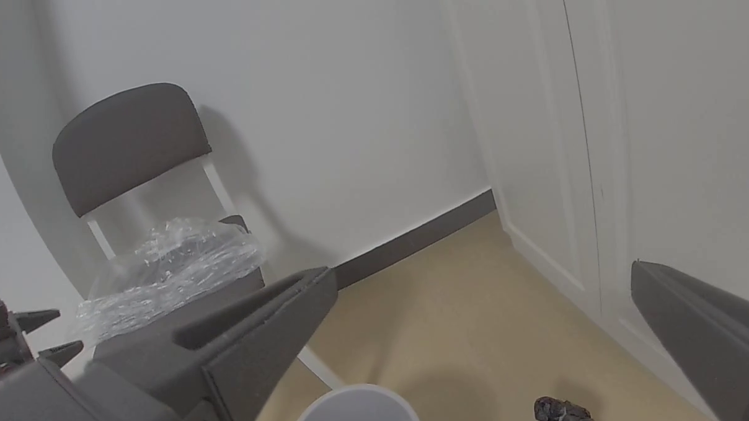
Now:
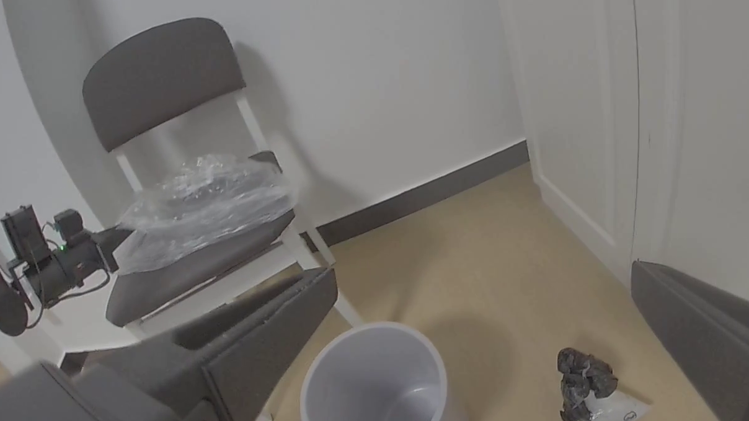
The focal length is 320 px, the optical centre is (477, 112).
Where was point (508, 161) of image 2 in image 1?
[475, 211]
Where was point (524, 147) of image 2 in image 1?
[489, 196]
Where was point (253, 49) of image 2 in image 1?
[218, 113]
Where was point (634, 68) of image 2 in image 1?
[581, 127]
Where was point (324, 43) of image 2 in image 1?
[287, 105]
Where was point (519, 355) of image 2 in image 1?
[500, 405]
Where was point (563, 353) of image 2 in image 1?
[539, 402]
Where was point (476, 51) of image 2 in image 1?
[438, 105]
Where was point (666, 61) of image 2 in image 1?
[609, 122]
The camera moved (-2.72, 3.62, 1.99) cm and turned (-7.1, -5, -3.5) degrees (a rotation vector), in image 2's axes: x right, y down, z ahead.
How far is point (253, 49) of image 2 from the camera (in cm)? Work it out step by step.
Same point in image 1: (218, 113)
Lens distortion: too large to triangulate
Estimated depth ~ 71.0 cm
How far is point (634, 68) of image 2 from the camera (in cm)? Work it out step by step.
Same point in image 1: (581, 127)
Lens distortion: too large to triangulate
Estimated depth ~ 39.2 cm
